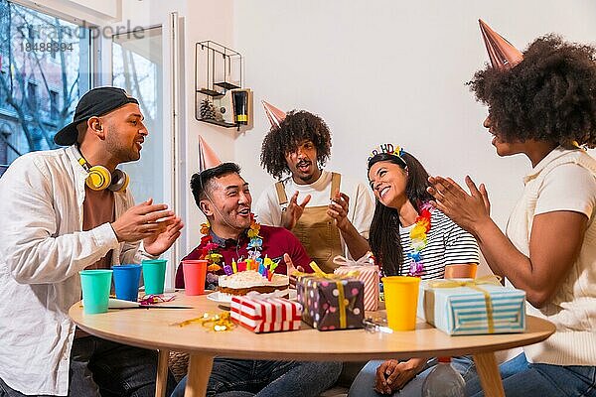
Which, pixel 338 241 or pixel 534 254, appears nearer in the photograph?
pixel 534 254

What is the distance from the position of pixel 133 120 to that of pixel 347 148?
1.90 meters

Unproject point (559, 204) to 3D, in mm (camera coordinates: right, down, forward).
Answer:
(657, 16, 1566)

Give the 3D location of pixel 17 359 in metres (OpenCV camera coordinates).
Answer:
(-0.92, 0.53, 2.05)

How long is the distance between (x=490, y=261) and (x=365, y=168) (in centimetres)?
231

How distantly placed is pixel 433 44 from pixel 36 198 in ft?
8.53

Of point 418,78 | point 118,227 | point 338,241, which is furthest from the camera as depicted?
point 418,78

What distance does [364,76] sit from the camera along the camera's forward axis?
4.03m

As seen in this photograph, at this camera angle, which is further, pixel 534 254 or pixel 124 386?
pixel 124 386

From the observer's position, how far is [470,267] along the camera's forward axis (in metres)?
2.27

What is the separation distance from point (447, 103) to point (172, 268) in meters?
1.98

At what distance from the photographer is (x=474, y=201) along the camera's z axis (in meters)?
1.64

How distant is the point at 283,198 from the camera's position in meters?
3.30

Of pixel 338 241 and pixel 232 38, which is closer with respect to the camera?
pixel 338 241

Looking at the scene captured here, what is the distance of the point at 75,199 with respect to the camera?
2.24 m

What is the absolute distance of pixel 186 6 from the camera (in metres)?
4.05

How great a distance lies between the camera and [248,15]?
14.6 ft

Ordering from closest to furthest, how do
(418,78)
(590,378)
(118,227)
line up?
1. (590,378)
2. (118,227)
3. (418,78)

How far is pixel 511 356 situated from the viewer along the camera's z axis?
230cm

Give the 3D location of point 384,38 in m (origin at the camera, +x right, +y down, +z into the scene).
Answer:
(0.55, -1.02, 3.95)

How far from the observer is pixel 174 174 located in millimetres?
3863

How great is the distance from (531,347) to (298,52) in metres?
3.03

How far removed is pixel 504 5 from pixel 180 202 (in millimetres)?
2291
